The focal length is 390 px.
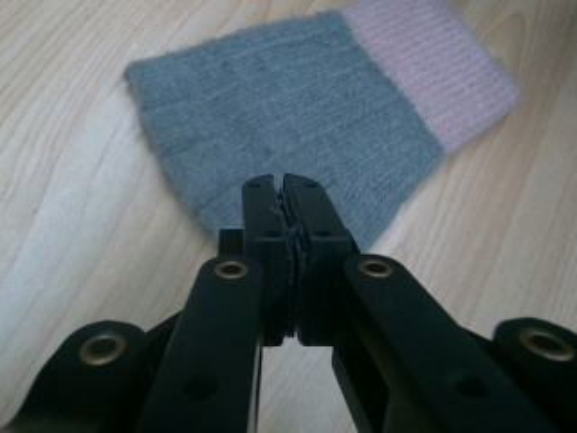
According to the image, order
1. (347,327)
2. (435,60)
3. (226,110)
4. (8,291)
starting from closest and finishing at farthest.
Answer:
(347,327)
(8,291)
(226,110)
(435,60)

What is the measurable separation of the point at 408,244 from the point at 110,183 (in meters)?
0.124

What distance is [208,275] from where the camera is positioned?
7.4cm

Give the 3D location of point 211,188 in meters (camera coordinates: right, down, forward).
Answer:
(-0.030, -0.011, 0.149)

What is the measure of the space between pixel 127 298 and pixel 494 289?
0.150 m

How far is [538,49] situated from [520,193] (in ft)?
0.291

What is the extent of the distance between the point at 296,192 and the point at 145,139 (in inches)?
3.24

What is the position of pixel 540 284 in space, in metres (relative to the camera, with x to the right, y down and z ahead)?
(0.109, 0.029, 0.180)

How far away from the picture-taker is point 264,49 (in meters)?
0.171

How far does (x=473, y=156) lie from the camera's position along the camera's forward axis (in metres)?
0.191

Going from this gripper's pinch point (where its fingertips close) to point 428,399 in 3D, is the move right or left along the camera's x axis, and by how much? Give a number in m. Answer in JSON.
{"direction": "right", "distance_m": 0.018}

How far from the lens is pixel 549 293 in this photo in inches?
7.07

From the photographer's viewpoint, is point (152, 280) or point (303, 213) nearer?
point (303, 213)

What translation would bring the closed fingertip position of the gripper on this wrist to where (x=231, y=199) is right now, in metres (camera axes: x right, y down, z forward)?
(-0.022, -0.009, 0.038)

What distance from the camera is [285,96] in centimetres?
16.7

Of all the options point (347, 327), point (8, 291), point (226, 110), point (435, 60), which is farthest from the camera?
point (435, 60)

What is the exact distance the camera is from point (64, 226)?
13.8cm

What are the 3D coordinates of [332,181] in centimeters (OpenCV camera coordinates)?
(1.8, -1.4, 16.2)

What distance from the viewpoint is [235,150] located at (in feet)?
0.513

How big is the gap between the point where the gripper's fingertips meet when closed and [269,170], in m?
0.050

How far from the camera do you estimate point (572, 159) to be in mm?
205

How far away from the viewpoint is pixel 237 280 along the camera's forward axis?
0.240 ft

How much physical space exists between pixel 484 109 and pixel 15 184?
0.198 metres

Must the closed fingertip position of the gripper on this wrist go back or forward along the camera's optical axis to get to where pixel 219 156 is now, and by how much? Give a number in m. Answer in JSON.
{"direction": "forward", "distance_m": 0.042}

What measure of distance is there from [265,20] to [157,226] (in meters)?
0.112

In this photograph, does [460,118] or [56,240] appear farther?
[460,118]

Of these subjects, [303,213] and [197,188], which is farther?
[197,188]
